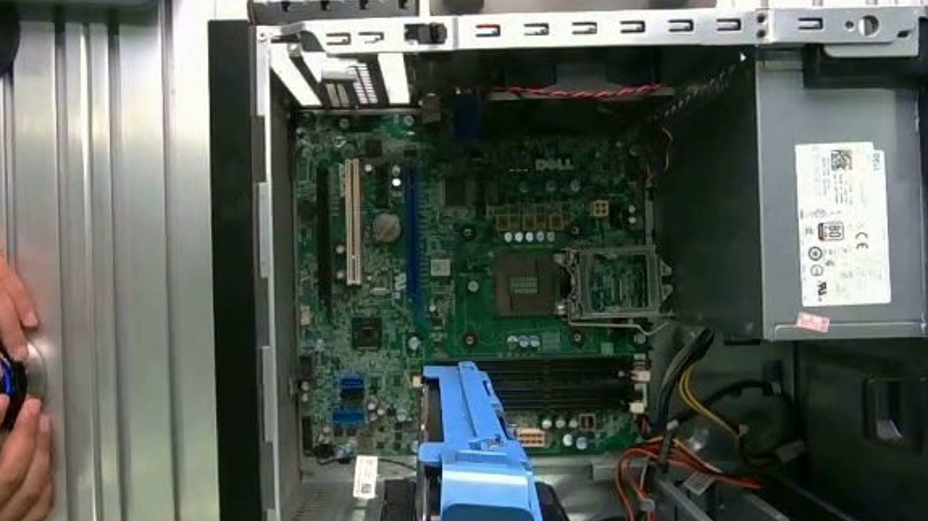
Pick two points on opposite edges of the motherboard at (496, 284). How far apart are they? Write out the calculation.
Physical size ≈ 24.5 cm
Edges: (299, 284), (660, 284)
Size in pixels = 660 - 299 = 361 px
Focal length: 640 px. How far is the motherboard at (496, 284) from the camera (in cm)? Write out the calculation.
Distance from the camera = focal length × physical size / size in pixels = 640 × 24.5 / 361 = 43.4 cm
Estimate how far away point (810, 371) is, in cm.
43.1
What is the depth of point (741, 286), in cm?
32.3
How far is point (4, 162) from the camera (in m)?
0.467
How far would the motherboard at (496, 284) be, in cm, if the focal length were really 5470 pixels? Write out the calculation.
Distance from the camera = focal length × physical size / size in pixels = 5470 × 24.5 / 361 = 371.2 cm
